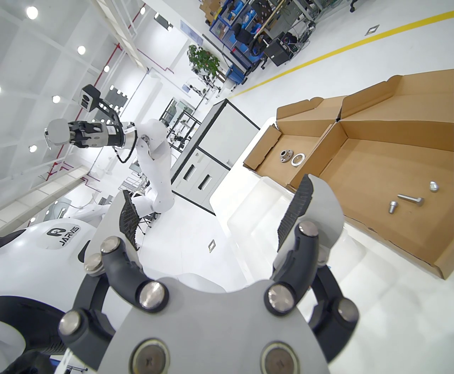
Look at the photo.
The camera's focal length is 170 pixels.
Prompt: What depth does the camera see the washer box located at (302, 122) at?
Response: 22.7 in

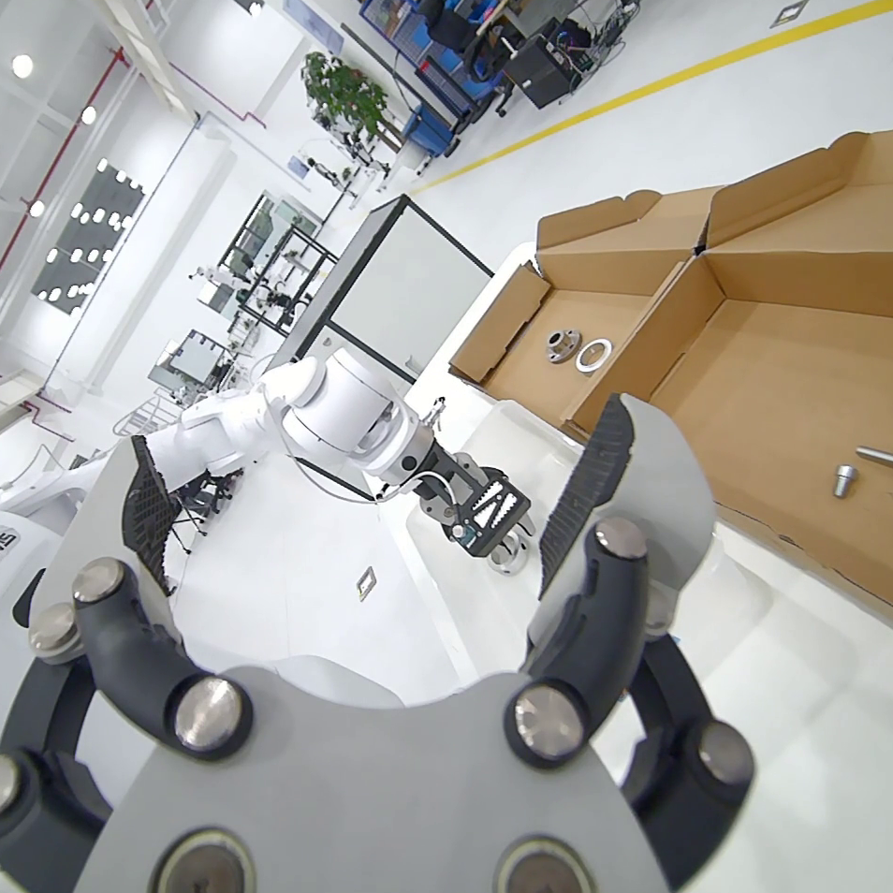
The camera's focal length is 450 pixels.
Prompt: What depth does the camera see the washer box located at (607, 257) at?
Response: 22.5 in

